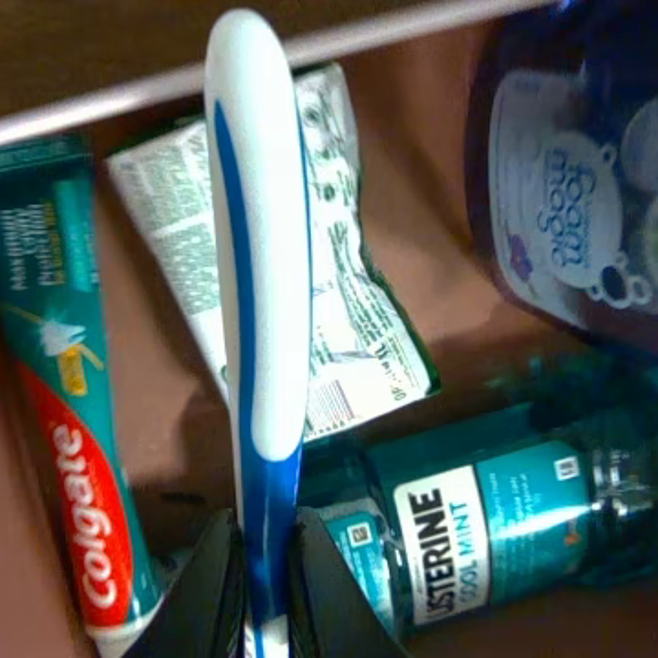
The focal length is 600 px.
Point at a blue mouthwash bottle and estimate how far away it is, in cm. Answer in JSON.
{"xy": [512, 503], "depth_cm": 17.4}
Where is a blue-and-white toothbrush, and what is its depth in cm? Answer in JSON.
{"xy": [253, 116], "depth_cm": 6.0}
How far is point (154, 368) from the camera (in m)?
0.176
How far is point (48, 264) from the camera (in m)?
0.144
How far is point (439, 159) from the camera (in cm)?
16.5
